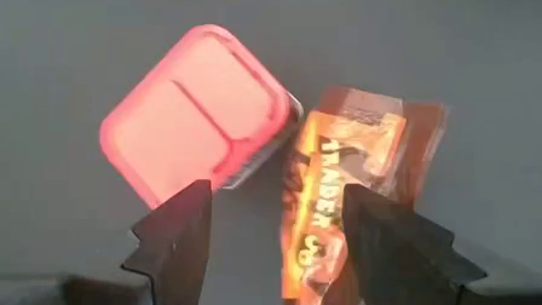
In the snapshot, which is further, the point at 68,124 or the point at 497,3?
the point at 68,124

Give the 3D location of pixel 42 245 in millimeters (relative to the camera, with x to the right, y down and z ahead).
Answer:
(-149, 60, 249)

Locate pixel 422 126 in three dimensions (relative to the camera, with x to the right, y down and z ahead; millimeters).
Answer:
(42, -7, 114)

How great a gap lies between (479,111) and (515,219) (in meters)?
0.056

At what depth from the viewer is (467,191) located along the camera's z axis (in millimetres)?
210

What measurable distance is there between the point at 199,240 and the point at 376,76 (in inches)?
6.26

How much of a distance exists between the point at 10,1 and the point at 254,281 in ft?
0.789

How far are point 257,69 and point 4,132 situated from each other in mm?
206

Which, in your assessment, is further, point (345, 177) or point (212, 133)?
point (212, 133)

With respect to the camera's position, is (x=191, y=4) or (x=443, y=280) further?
(x=191, y=4)

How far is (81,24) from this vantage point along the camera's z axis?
0.238 m

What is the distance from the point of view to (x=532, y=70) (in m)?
0.202

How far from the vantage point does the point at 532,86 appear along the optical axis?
0.203 m

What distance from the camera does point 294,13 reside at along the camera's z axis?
0.717 ft

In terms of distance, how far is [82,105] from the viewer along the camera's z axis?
0.790 feet

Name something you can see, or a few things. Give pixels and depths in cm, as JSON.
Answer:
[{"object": "orange-red crinkly taco sachet", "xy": [335, 206], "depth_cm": 11.9}, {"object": "bright pink square-lidded paprika tin", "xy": [196, 115], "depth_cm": 14.2}]

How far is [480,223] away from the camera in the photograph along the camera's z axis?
8.25 inches

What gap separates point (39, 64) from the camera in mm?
244
